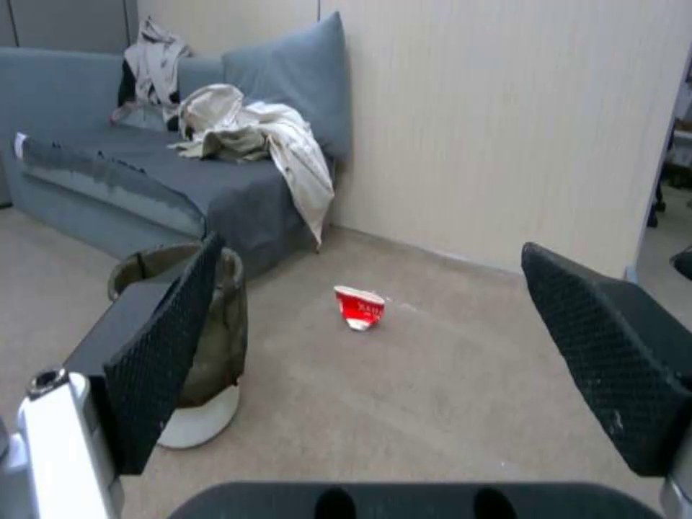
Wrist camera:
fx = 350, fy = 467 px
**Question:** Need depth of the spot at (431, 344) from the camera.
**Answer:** 1.02 m

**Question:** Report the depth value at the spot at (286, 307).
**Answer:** 1.15 m

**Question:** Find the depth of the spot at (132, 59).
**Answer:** 1.90 m

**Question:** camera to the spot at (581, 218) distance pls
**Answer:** 1.27 m

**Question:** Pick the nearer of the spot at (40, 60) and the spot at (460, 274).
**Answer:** the spot at (460, 274)

